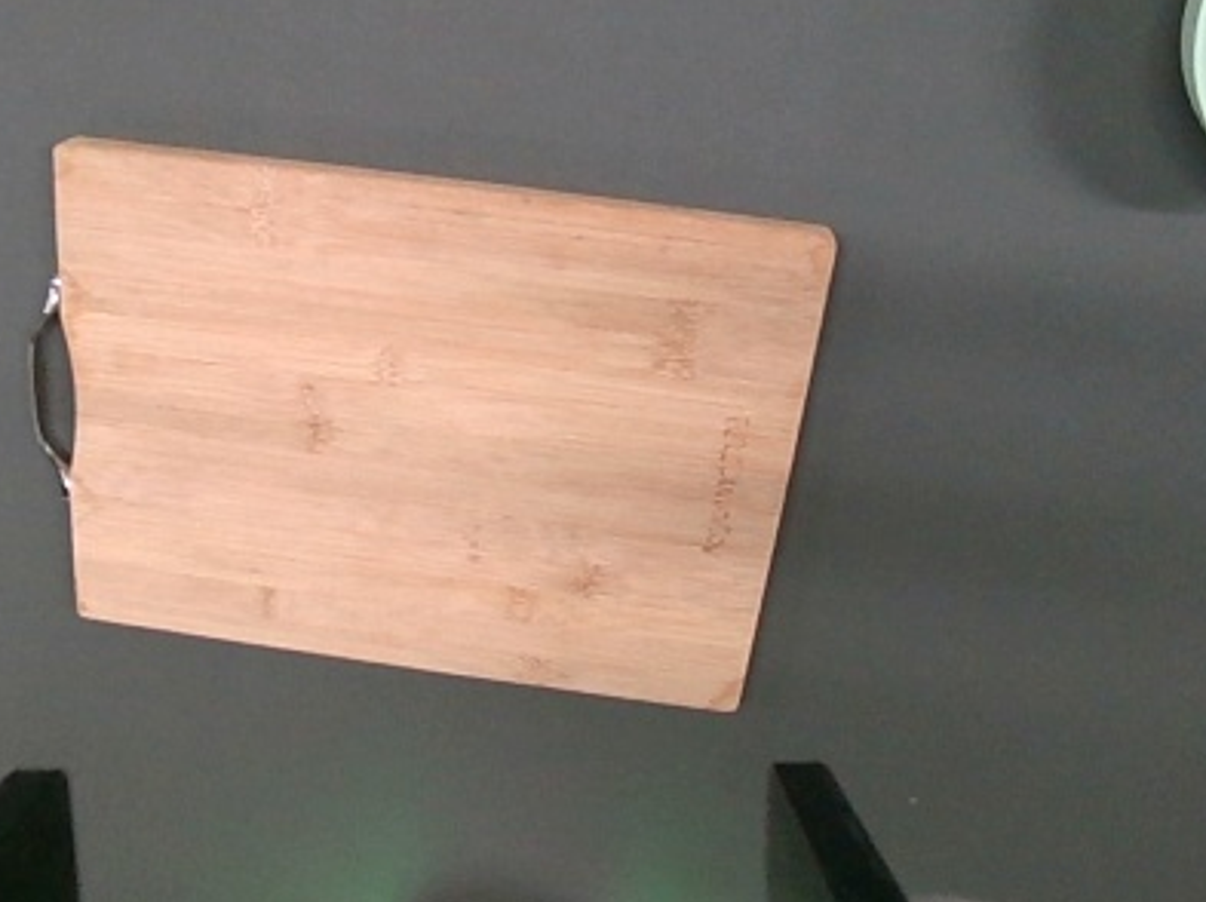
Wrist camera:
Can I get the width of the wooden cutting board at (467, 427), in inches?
roughly 12.8 in
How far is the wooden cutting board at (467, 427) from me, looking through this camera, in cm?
Close to 53.1 cm.
